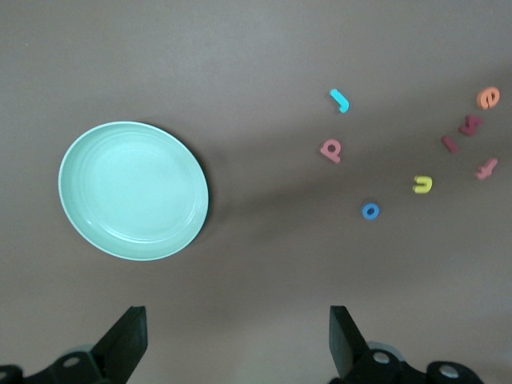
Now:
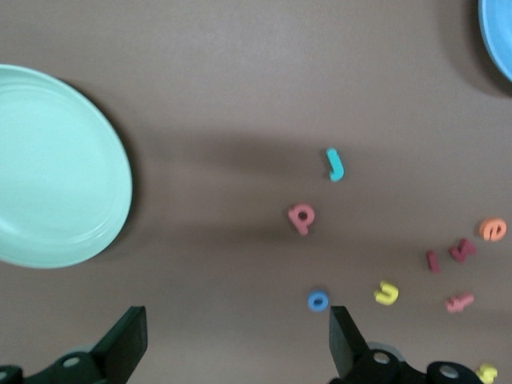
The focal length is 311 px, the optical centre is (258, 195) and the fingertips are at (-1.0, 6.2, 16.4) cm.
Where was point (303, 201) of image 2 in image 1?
[327, 138]
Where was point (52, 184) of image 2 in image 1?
[148, 197]
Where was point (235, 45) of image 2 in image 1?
[234, 46]
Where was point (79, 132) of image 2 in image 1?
[155, 152]
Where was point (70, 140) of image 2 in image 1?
[151, 161]
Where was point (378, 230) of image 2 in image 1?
[394, 136]
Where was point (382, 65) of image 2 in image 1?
[344, 11]
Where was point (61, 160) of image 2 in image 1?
[149, 178]
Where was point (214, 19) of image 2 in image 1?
[214, 35]
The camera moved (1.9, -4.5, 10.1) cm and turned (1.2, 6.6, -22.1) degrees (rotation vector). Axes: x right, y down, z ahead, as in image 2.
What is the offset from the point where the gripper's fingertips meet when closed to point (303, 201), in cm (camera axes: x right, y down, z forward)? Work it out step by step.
In image 1: (327, 138)
Lens distortion: small
With the camera's turn undone = (327, 138) rotated by (-1.2, -6.6, 22.1) degrees = (306, 168)
Shift in y = 168 − 201 = -33 px
Pixels from centre = 168 − 195 = -27 px
Depth = (focal length × move down − pixels from centre × move ahead) / shift = (311 × (-4.5) − (-27) × 10.1) / (-33) = (-1399.5 − (-272.7)) / (-33) = -1126.8 / (-33) = 34.1 cm
Right of the camera = (x − centre x) × depth / focal length = (303 − 258) × 34.1 / 311 = 4.9 cm
Down from the camera = (y − centre y) × depth / focal length = (201 − 195) × 34.1 / 311 = 0.7 cm
From the fingertips = (right, down, depth) − fingertips = (4.9, 0.7, 34.1) − (-1.0, 6.2, 16.4) = (5.9, -5.5, 17.7) cm
Between the fingers? no
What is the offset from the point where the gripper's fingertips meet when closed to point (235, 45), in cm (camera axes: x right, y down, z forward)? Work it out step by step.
In image 1: (234, 46)
Lens distortion: small
With the camera's turn undone = (234, 46) rotated by (-1.2, -6.6, 22.1) degrees = (256, 48)
Shift in x = 256 − 235 = 21 px
Pixels from centre = 256 − 258 = -2 px
Depth = (focal length × move right − pixels from centre × move ahead) / shift = (311 × 1.9 − (-2) × 10.1) / 21 = (590.9 − (-20.2)) / 21 = 611.1 / 21 = 29.1 cm
Right of the camera ≈ -2.2 cm
Down from the camera ≈ -14.2 cm
From the fingertips = (right, down, depth) − fingertips = (-2.2, -14.2, 29.1) − (-1.0, 6.2, 16.4) = (-1.2, -20.4, 12.7) cm
Between the fingers? no
